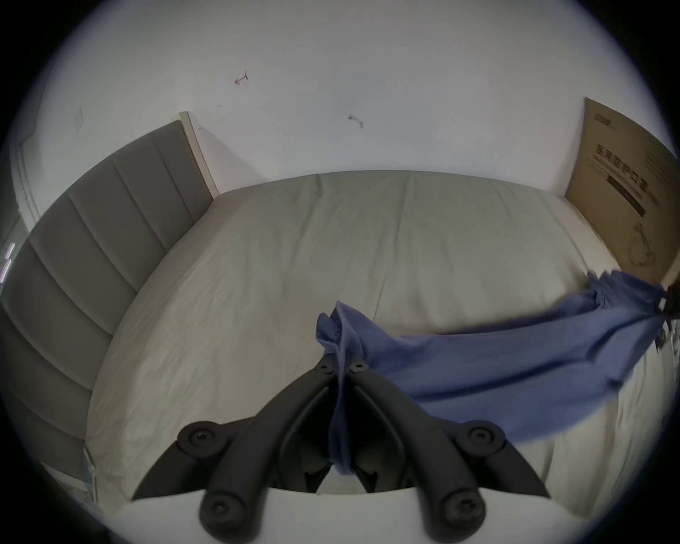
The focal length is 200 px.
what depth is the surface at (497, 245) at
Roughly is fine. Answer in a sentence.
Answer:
The distance between the lens and the surface at (497, 245) is 12in.
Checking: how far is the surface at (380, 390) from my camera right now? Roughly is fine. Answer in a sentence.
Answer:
The camera sees the surface at (380, 390) at a depth of 3in.
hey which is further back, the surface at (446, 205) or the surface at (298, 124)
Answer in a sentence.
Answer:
Comparing the surface at (446, 205) with the surface at (298, 124), the object at greater depth is the surface at (298, 124).
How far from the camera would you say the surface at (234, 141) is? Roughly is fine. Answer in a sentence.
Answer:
Seen from the camera, the surface at (234, 141) lies at a depth of 21in.
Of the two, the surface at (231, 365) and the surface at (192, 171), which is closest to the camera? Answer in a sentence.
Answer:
Looking at the surface at (231, 365) and the surface at (192, 171), what sits nearer the lens is the surface at (231, 365).
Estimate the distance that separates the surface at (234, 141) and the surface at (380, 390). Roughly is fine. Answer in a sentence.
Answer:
A string stretched from the surface at (234, 141) to the surface at (380, 390) would measure 31in.
